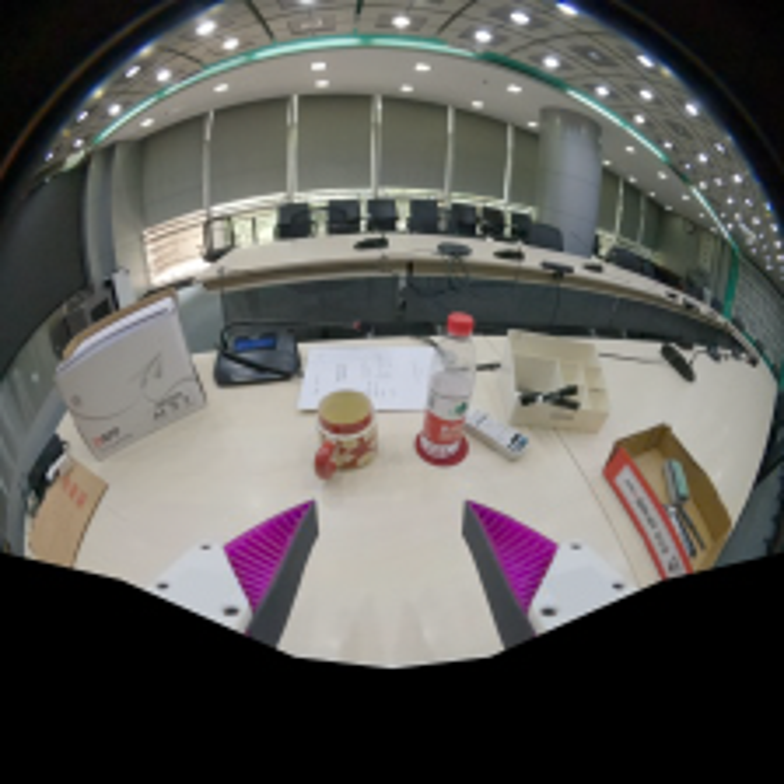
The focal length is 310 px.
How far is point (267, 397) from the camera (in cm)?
58.4
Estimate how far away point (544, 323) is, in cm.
233.7
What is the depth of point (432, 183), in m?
4.422
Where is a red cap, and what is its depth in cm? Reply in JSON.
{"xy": [460, 323], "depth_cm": 35.2}
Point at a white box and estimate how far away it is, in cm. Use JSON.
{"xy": [533, 362], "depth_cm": 56.4}
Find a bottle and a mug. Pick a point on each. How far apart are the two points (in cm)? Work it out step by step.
Bottle: at (442, 439), depth ≈ 44.2 cm
Mug: at (348, 418), depth ≈ 41.2 cm
Difference in the image plane ≈ 13.8 cm
Depth difference = 44.2 - 41.2 = 3.0 cm
Straight-line distance = √(difference in the image plane² + depth difference²) = √(13.8² + 3.0²) = 14.1 cm
